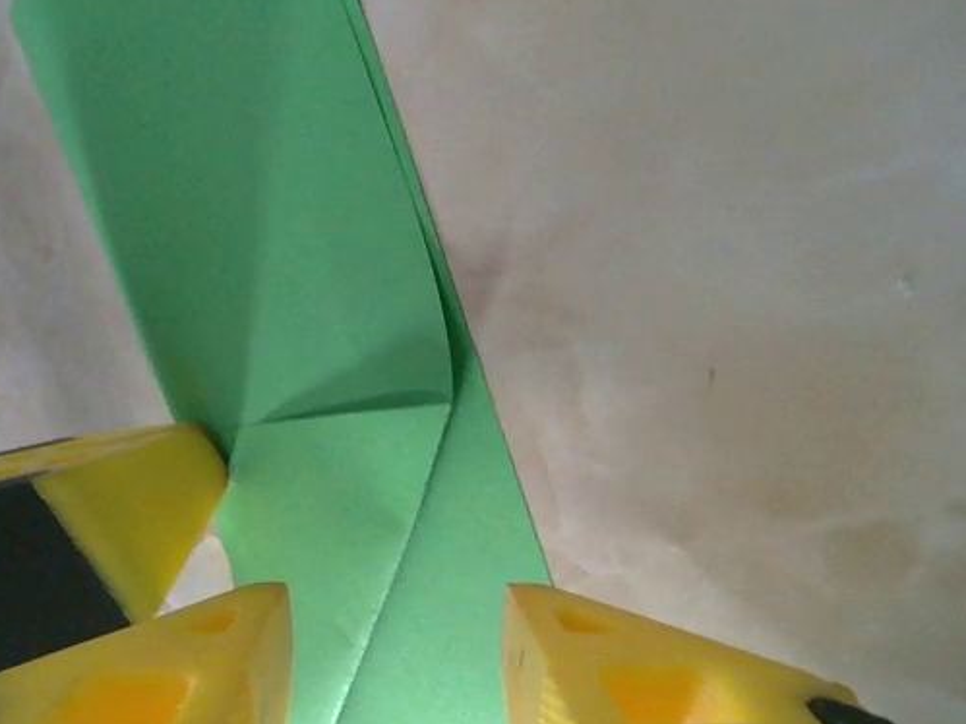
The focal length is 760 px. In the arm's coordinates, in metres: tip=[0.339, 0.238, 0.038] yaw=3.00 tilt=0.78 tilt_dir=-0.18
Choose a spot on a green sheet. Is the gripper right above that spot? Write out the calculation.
Green sheet: at (192, 30)
Going straight down, the gripper lands at: (530, 519)
Error right in the picture ≈ -0.074 m
Error up in the picture ≈ 0.064 m
Picture right, in the arm's axes = (cos(yaw), sin(yaw)) = (cos(3.00), sin(3.00)) = (-0.990, 0.141)
Picture up, in the arm's axes = (-sin(yaw), cos(yaw)) = (-0.141, -0.990)
Move = error right · picture right + error up · picture up = -0.074 · (-0.990, 0.141) + 0.064 · (-0.141, -0.990) = (0.064, -0.074) m
Goal = tip + move = (0.339, 0.238) + (0.064, -0.074) = (0.403, 0.164) m
Distance to move = √(0.064² + (-0.074)²) = 0.098 m
Lined up (within 0.02 m)? 0.098 ≥ 0.02, so no
